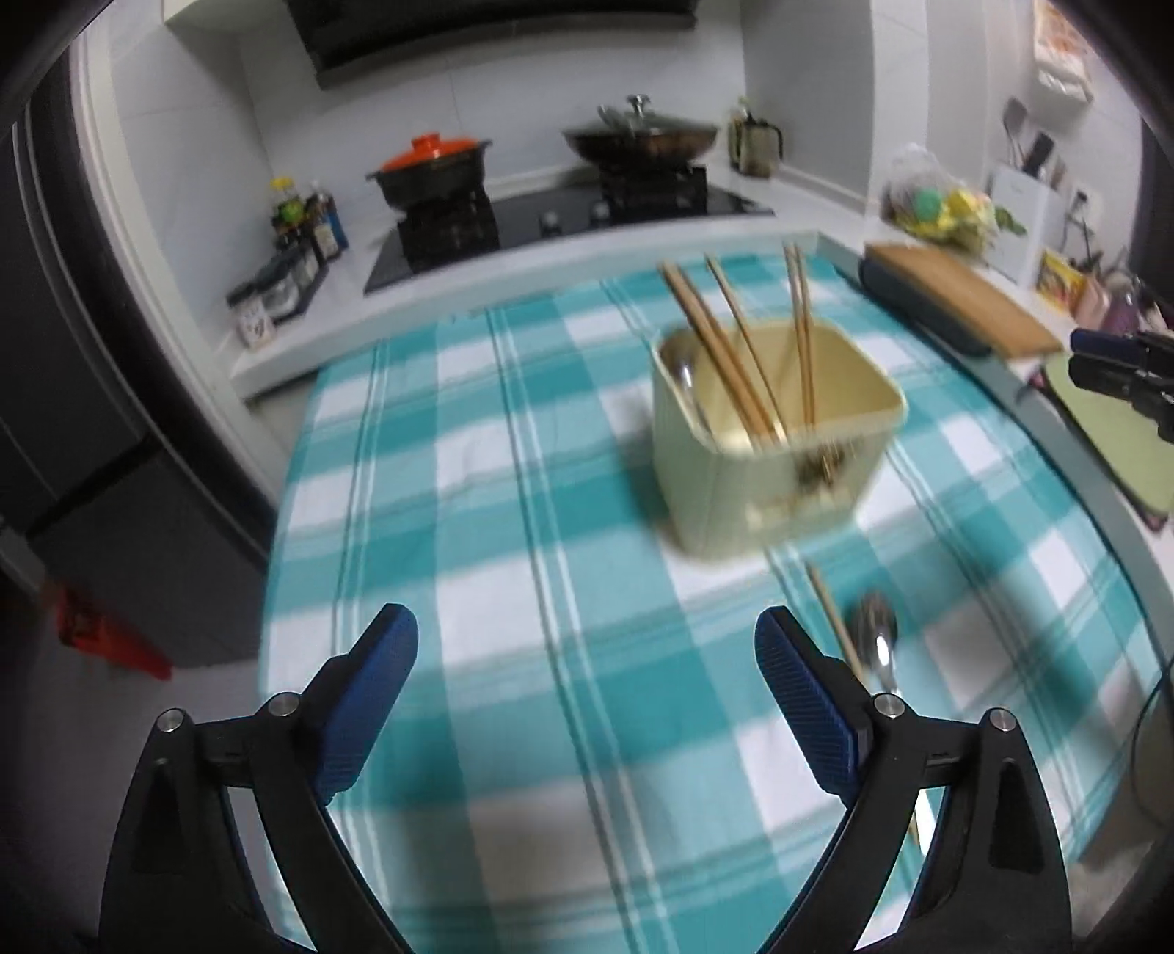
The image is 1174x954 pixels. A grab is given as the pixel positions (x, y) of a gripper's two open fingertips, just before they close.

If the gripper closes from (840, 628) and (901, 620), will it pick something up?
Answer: Yes

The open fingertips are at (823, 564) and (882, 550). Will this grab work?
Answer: No

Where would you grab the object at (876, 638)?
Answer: [[842, 641], [904, 628]]

